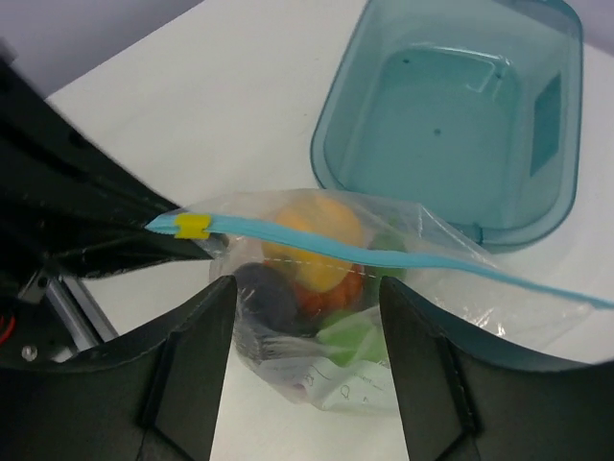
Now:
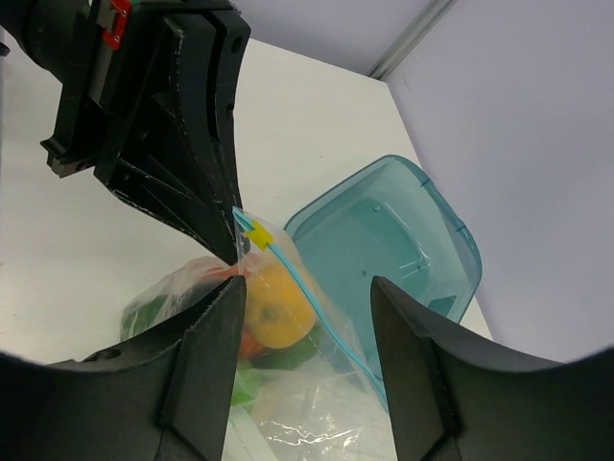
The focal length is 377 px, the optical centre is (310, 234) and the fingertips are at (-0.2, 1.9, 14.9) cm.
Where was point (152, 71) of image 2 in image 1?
out of view
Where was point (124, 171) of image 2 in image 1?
[75, 258]
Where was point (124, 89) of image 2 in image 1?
out of view
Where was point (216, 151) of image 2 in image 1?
[97, 185]
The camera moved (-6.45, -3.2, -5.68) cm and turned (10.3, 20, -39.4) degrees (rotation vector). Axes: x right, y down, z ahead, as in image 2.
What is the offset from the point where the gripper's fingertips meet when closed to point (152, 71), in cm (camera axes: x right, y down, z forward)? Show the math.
Match in image 1: out of view, so can't triangulate
Depth ≈ 15.5 cm
Right of the camera = (x − centre x) × depth / focal length = (152 − 310) × 15.5 / 377 = -6.5 cm
Down from the camera = (y − centre y) × depth / focal length = (71 − 234) × 15.5 / 377 = -6.7 cm
From the fingertips = (right, down, depth) − fingertips = (-6.5, -6.7, 15.5) − (-0.2, 1.9, 14.9) = (-6.3, -8.6, 0.6) cm
Between the fingers? no
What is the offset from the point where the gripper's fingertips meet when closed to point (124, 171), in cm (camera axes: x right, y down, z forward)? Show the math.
Match in image 1: (75, 258)
Lens distortion: small
Corrected for the turn = (75, 258) rotated by (-10.3, -20, 39.4) degrees = (-121, 79)
Shift in x = -121 − 124 = -245 px
Pixels from centre = -121 − 310 = -431 px
Depth = (focal length × move right − pixels from centre × move ahead) / shift = (377 × (-6.45) − (-431) × (-5.68)) / (-245) = (-2431.65 − 2448.08) / (-245) = -4879.73 / (-245) = 19.9 cm
Right of the camera = (x − centre x) × depth / focal length = (124 − 310) × 19.9 / 377 = -9.8 cm
Down from the camera = (y − centre y) × depth / focal length = (171 − 234) × 19.9 / 377 = -3.3 cm
From the fingertips = (right, down, depth) − fingertips = (-9.8, -3.3, 19.9) − (-0.2, 1.9, 14.9) = (-9.6, -5.2, 5.0) cm
Between the fingers? no
